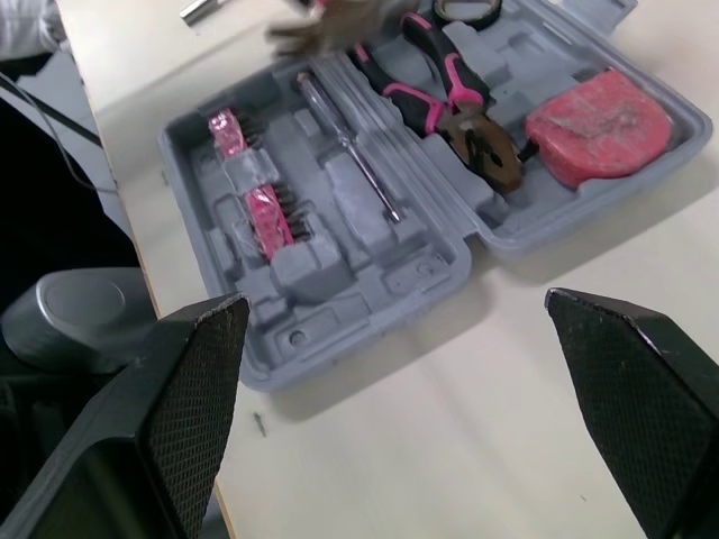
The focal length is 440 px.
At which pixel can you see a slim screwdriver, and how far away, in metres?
[349,139], 0.252 metres

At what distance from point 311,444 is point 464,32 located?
253mm

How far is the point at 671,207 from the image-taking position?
0.209m

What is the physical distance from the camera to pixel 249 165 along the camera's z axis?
0.256 metres

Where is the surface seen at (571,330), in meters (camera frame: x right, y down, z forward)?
(0.044, 0.013, 0.091)

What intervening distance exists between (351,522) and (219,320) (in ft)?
0.452

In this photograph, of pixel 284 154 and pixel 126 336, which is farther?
pixel 126 336

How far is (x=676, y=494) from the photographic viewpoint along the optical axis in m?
0.062

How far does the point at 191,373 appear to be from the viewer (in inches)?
2.68

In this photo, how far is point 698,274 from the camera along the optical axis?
0.638ft

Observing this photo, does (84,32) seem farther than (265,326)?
Yes

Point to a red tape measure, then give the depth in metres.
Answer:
[601, 112], 0.216 metres

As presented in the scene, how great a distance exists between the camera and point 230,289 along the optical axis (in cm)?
22.6

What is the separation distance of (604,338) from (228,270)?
192mm

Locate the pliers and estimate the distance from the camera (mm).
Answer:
[467, 96], 241 mm

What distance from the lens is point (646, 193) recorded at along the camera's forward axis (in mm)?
210

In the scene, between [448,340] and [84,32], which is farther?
[84,32]

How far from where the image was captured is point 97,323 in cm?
35.4

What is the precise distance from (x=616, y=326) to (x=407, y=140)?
18.4 centimetres

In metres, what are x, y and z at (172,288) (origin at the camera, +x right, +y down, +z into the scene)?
(-0.110, 0.010, 0.253)
